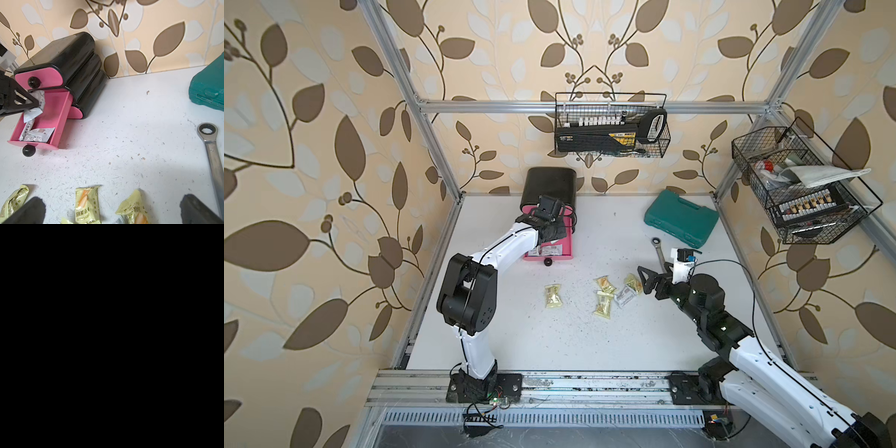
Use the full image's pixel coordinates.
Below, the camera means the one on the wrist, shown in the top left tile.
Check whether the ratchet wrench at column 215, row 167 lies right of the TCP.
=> Yes.
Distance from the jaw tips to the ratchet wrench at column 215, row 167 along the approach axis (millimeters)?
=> 132 millimeters.
